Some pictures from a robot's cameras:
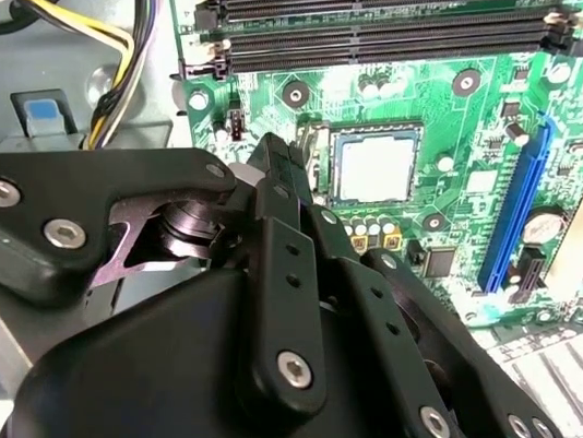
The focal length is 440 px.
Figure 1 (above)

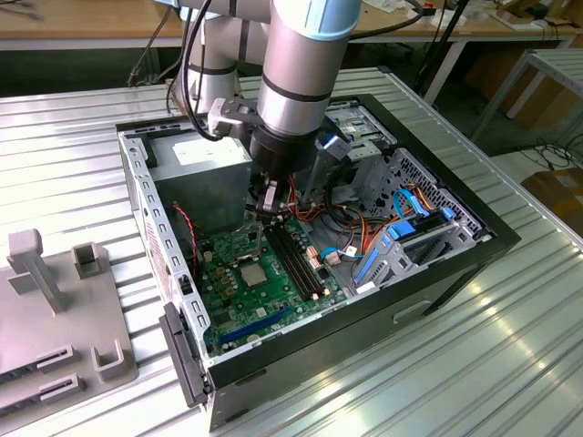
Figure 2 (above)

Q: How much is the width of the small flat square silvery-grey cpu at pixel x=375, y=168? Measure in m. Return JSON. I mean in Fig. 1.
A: {"value_m": 0.037}
